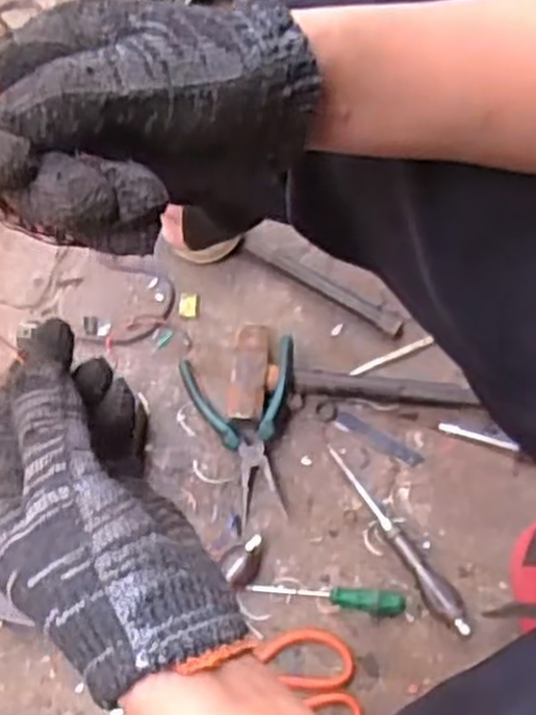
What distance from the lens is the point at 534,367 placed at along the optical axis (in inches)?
18.96

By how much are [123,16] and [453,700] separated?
359 millimetres

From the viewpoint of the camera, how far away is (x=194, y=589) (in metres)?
0.284

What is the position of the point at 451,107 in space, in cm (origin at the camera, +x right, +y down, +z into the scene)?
(7.8, -10.5, 35.8)

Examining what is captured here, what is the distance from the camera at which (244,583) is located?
77.9 cm

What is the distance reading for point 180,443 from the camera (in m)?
0.815

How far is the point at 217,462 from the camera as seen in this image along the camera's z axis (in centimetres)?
81.4

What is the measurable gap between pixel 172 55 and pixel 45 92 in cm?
4.4

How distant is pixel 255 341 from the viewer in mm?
826

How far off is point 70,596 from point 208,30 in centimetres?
19.8

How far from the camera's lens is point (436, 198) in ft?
1.403

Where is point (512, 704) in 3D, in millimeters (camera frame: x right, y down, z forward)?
(127, 181, 422)

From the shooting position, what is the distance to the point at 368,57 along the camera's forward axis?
1.084 feet

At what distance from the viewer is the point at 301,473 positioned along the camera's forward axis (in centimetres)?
82.1

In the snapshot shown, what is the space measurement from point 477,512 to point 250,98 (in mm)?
610

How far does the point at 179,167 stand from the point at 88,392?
0.096 metres

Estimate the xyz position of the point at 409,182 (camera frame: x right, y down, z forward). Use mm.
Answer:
(71, -87, 422)
